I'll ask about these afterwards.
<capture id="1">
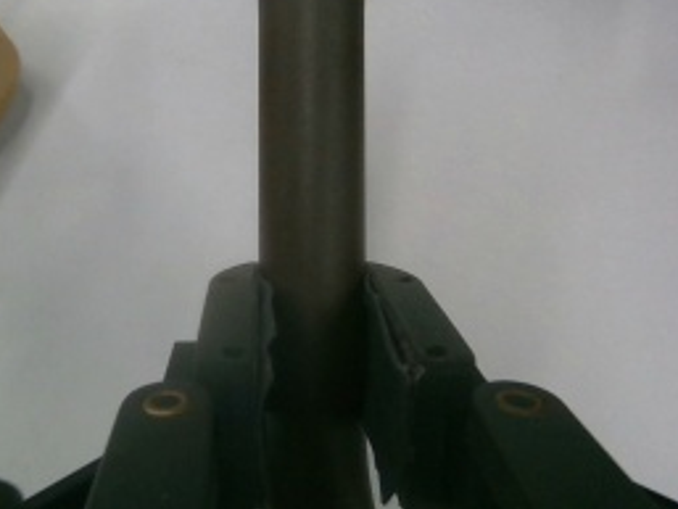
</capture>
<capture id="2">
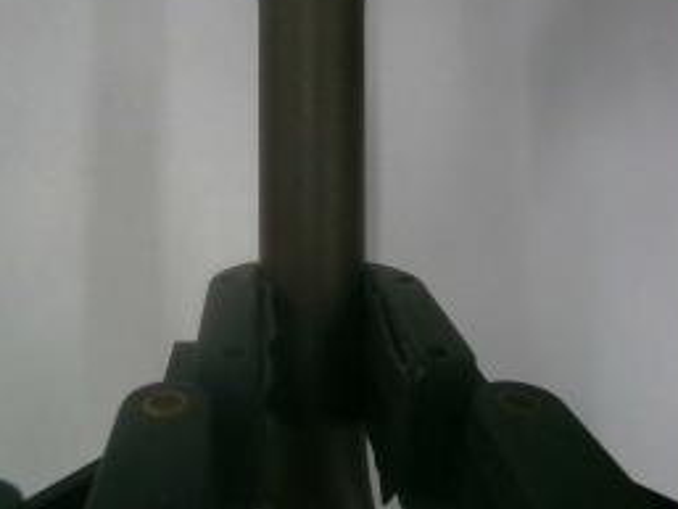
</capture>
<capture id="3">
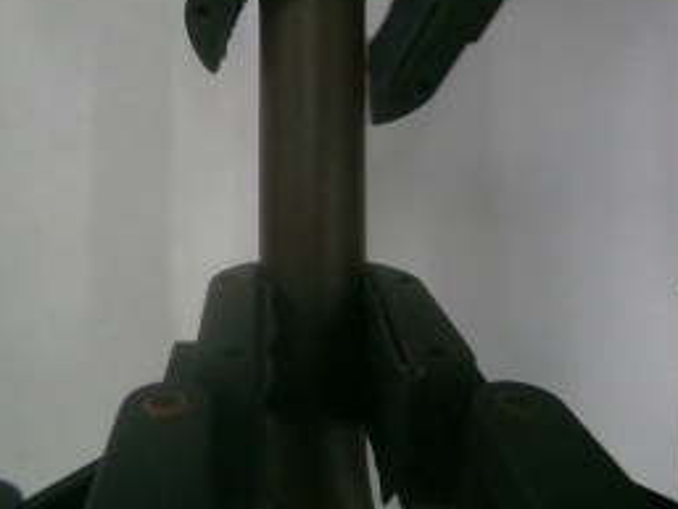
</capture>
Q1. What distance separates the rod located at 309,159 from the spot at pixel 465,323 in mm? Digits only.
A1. 108

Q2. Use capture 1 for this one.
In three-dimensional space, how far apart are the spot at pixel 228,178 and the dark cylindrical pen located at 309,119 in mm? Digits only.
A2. 140

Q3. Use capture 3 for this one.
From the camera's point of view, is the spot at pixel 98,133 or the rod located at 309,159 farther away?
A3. spot at pixel 98,133

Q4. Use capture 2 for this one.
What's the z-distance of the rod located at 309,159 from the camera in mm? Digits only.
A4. 82

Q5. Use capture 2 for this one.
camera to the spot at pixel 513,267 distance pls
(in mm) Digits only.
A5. 183

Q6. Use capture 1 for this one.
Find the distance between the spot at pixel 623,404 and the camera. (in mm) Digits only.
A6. 207

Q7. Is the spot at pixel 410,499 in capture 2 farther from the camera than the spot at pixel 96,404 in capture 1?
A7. no

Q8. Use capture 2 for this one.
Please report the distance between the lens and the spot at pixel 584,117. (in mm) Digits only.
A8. 195

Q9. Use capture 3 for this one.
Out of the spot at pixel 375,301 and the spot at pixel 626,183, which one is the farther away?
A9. spot at pixel 626,183

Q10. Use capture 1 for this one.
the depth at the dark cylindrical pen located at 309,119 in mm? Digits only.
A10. 79

